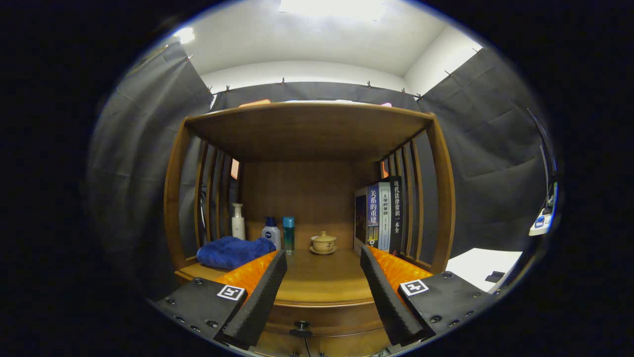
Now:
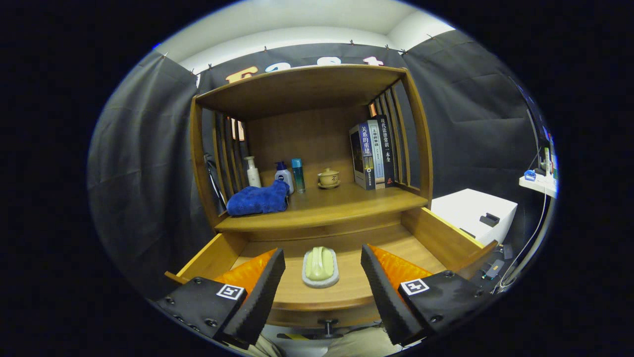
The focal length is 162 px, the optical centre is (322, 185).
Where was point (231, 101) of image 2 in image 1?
[226, 133]
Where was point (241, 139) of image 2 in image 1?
[233, 180]
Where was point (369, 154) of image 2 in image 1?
[375, 224]
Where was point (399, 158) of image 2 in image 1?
[410, 228]
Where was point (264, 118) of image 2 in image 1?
[262, 163]
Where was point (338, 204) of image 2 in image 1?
[328, 282]
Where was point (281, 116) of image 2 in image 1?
[282, 163]
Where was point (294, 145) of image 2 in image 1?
[290, 198]
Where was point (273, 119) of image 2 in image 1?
[273, 165]
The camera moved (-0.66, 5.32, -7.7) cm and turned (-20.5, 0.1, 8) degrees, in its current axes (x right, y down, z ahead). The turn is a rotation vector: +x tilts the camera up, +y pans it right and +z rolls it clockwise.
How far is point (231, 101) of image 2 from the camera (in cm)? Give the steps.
In image 1: (226, 133)
Lens distortion: too large to triangulate
Depth ≈ 33.3 cm
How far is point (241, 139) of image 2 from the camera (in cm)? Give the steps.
In image 1: (233, 180)
Lens distortion: too large to triangulate
Depth ≈ 54.4 cm
